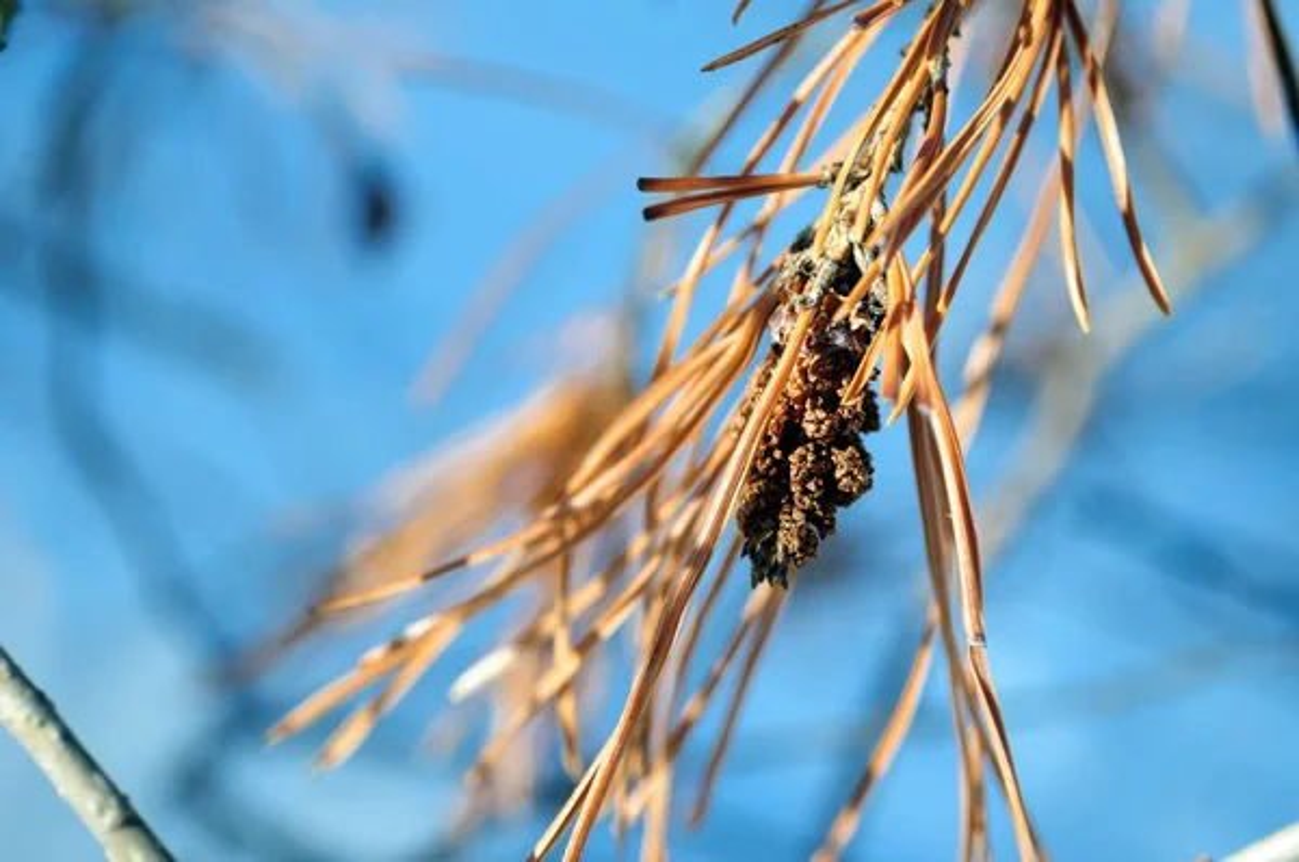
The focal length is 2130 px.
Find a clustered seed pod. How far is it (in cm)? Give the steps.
Location: (808, 445)
Opposite edges: (771, 583), (873, 293)
Apparent size = sqrt((873 - 771)^2 + (583 - 293)^2) = 307 px
Real size: about 2.6 cm
Distance from the camera = focal length * real size / apparent size = 2130 * 2.6 / 307 = 18.0 cm
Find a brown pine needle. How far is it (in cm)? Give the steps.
Location: (1070, 196)
Opposite edges: (1057, 18), (1083, 330)
Apparent size = sqrt((1083 - 1057)^2 + (330 - 18)^2) = 313 px
Real size: about 2.7 cm
Distance from the camera = focal length * real size / apparent size = 2130 * 2.7 / 313 = 18.4 cm
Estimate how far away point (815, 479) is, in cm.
17.7
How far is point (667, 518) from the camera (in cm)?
20.7
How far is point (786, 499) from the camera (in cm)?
17.9
